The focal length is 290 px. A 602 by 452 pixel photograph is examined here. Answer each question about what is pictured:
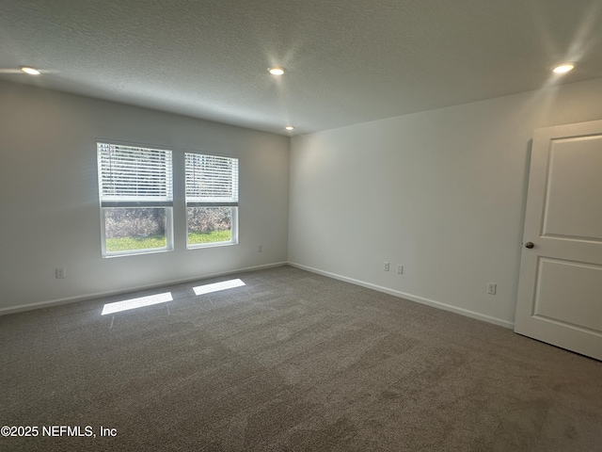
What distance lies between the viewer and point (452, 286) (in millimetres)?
3562

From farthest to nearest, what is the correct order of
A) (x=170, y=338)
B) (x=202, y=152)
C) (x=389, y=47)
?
(x=202, y=152) > (x=170, y=338) > (x=389, y=47)

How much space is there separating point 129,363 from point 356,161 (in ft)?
12.3

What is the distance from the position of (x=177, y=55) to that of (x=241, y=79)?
24.9 inches

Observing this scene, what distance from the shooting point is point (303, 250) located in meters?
5.50

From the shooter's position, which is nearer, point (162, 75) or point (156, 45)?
point (156, 45)

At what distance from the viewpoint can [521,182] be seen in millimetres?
3025

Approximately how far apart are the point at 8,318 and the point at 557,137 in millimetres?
5817

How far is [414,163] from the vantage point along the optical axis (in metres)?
3.83

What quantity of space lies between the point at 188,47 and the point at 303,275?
3.72m

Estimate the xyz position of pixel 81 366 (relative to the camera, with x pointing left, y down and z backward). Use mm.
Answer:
(1740, 1114, -2303)

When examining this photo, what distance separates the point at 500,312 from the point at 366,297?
1.54 meters

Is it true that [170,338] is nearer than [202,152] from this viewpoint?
Yes

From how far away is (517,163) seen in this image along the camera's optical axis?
3.04 metres

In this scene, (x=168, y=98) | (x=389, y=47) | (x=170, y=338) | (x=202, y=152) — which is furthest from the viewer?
(x=202, y=152)

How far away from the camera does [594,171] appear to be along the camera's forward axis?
101 inches

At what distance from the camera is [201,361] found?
2.42 metres

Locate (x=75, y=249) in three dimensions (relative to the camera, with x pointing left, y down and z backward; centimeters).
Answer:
(276, 28, -356)

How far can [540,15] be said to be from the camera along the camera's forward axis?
68.4 inches

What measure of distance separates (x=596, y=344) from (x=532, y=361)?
2.06 ft

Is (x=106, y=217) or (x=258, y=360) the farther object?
(x=106, y=217)

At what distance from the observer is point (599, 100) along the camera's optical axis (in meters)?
2.60

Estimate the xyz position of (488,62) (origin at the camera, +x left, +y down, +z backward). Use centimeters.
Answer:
(-152, -132, -235)
